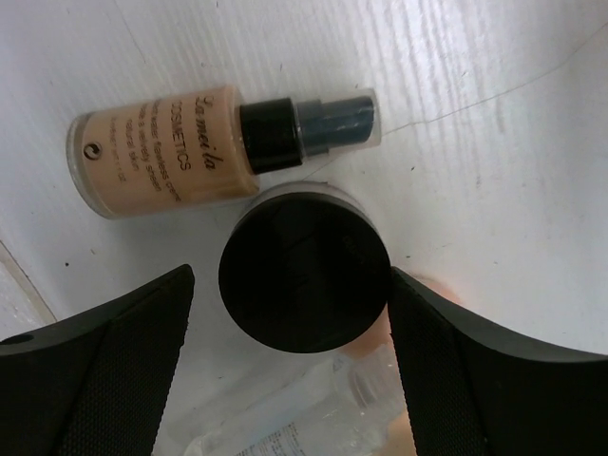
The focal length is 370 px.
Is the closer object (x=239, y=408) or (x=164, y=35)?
(x=164, y=35)

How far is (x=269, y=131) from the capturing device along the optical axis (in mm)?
116

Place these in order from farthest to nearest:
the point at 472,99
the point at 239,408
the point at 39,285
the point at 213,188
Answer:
the point at 239,408
the point at 39,285
the point at 472,99
the point at 213,188

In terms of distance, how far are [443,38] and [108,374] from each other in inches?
5.72

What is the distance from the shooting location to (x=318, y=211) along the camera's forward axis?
0.124 metres

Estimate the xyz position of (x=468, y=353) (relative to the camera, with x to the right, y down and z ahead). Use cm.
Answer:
(3.3, 2.4, 7.5)

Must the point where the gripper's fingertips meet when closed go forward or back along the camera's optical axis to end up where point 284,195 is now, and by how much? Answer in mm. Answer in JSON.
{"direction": "back", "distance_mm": 21}

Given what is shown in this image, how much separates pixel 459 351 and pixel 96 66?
0.481 ft

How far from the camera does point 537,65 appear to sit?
13.3 cm

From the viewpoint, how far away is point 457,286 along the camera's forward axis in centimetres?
16.5

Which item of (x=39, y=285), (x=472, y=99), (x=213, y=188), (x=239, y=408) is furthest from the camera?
(x=239, y=408)

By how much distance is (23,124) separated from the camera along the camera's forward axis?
0.138 m

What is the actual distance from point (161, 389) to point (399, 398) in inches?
3.56

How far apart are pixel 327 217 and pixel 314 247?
0.012m

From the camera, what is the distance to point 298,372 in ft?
0.573

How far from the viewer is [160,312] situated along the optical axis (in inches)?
4.57

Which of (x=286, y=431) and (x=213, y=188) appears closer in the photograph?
(x=213, y=188)

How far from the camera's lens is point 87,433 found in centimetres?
7.9

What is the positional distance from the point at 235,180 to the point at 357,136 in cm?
4.1

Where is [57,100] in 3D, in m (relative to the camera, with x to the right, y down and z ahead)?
(-0.091, -0.049, 0.135)

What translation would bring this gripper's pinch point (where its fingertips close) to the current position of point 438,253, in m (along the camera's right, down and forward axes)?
(0.064, -0.008, 0.009)

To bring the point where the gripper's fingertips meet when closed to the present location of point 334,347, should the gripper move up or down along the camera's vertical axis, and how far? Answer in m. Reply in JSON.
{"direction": "down", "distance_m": 0.027}

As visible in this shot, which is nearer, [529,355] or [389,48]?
[529,355]

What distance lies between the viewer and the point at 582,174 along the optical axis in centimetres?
14.7

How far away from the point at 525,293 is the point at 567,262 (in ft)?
0.071

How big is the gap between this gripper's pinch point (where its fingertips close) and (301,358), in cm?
5.1

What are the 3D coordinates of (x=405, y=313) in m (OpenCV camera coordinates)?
(0.033, 0.026, 0.122)
